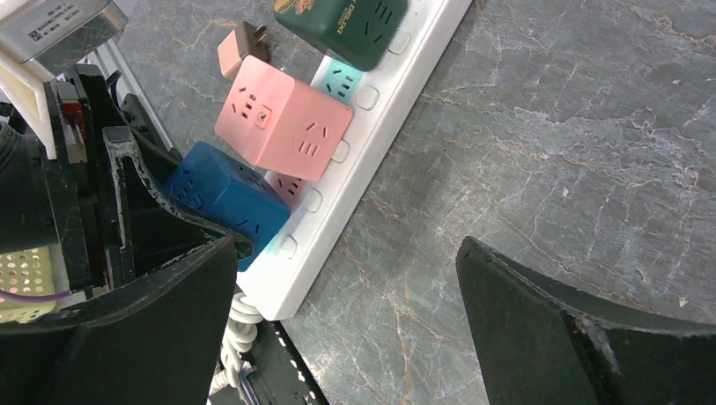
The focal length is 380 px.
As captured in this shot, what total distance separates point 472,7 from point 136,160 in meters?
0.23

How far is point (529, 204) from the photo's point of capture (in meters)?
0.23

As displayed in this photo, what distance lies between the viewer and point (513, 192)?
0.765 feet

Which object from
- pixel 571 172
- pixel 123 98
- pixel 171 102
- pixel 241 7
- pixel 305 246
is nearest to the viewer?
pixel 571 172

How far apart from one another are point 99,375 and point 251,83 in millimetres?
209

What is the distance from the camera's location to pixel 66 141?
0.517 feet

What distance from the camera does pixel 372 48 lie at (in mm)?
243

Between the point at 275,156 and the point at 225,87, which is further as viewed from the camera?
the point at 225,87

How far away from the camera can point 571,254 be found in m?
0.21

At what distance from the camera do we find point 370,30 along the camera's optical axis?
0.23m

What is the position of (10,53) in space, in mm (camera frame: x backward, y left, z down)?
(-131, 123, -53)

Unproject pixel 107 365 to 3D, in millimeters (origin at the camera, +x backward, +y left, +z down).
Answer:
(-68, 46, 30)

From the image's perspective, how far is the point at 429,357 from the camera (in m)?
0.25

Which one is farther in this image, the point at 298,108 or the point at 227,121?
the point at 227,121

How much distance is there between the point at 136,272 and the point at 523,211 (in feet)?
0.72

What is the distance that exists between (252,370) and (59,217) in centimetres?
22.7

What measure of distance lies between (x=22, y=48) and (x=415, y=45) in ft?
0.66

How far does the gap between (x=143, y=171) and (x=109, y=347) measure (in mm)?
114

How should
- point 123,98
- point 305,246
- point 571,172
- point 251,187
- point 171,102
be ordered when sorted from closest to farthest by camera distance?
point 571,172
point 251,187
point 305,246
point 171,102
point 123,98

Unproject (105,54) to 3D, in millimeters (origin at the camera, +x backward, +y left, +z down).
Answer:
(-610, 414, -243)

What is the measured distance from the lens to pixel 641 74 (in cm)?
20.3

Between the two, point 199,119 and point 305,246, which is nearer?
point 305,246

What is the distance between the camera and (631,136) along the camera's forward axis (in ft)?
0.66
